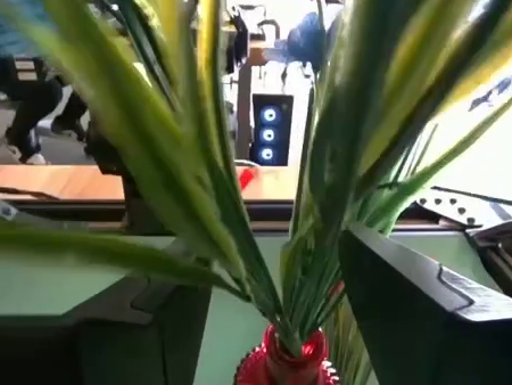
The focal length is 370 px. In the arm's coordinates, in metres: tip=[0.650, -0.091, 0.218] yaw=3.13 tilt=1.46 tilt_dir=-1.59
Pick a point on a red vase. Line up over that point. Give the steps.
Red vase: at (296, 369)
Spot straight below the gripper: (279, 290)
Gap right in the image ≈ 0.015 m
Gap up in the image ≈ 0.017 m (as if seen from straight overhead; perspective puts the point's pixel below the landing spot)
Image right, in the arm's axes = (cos(yaw), sin(yaw)) = (cos(3.13), sin(3.13)) = (-1.000, 0.012)
Image up, in the arm's axes = (-sin(yaw), cos(yaw)) = (-0.012, -1.000)
Move = gap right × image right + gap up × image up = 0.015 × (-1.000, 0.012) + 0.017 × (-0.012, -1.000) = (-0.015, -0.017) m
New position = tip + move = (0.650, -0.091) + (-0.015, -0.017) = (0.635, -0.108) m
Distance to move = √((-0.015)² + (-0.017)²) = 0.023 m
Lined up before moving (within 0.02 m)? 0.023 ≥ 0.02, so no
